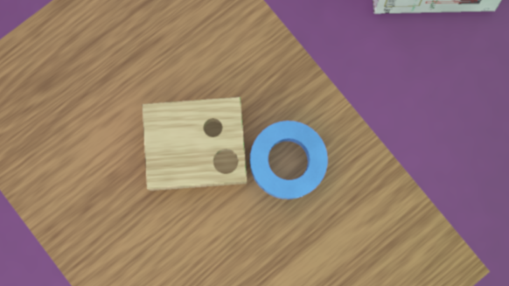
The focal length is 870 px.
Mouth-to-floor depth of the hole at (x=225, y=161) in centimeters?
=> 1.5 centimeters
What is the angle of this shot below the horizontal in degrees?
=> 84°
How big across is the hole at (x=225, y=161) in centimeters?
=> 1.9 centimeters
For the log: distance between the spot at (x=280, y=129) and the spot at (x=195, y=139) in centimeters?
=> 6.6 centimeters
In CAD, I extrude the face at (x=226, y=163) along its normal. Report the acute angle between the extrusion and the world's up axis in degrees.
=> 0°
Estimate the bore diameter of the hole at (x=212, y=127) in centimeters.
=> 1.5 centimeters
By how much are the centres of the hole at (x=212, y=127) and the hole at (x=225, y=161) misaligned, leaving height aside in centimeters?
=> 2.7 centimeters
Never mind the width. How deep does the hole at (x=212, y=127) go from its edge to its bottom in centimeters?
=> 1.9 centimeters
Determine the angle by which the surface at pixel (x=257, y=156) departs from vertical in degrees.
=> 90°
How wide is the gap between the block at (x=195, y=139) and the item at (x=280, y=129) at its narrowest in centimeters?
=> 0.4 centimeters
